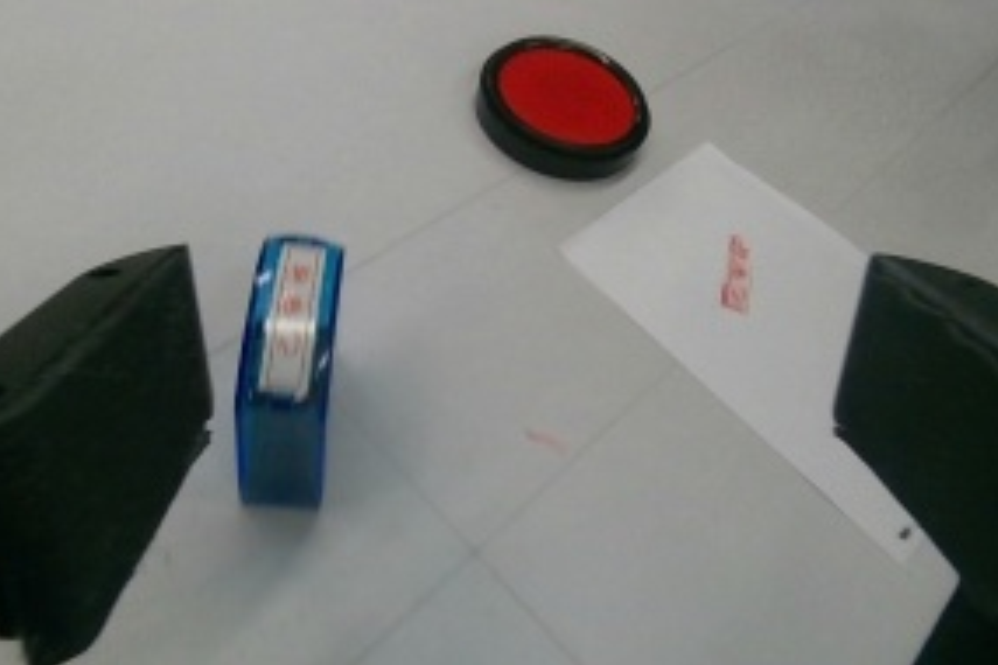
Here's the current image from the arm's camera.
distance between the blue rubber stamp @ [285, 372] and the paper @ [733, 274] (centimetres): 18.4
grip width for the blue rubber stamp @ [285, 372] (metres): 0.020
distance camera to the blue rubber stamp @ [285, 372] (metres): 0.159
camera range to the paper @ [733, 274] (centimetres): 28.0
